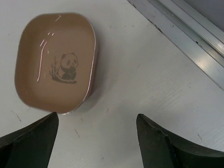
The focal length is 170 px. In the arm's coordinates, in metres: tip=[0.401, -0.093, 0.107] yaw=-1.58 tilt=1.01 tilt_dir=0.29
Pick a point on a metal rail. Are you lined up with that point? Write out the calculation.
Metal rail: at (198, 32)
Going straight down, the gripper lands at: (128, 114)
Error right in the picture ≈ 0.090 m
Error up in the picture ≈ 0.105 m
Picture right, in the arm's axes = (cos(yaw), sin(yaw)) = (cos(-1.58), sin(-1.58)) = (-0.009, -1.000)
Picture up, in the arm's axes = (-sin(yaw), cos(yaw)) = (1.000, -0.009)
Move = error right * picture right + error up * picture up = 0.090 * (-0.009, -1.000) + 0.105 * (1.000, -0.009) = (0.104, -0.091) m
Goal = tip + move = (0.401, -0.093) + (0.104, -0.091) = (0.505, -0.184) m
Distance to move = sqrt(0.104^2 + (-0.091)^2) = 0.138 m
Lined up (within 0.02 m)? 0.138 >= 0.02, so no
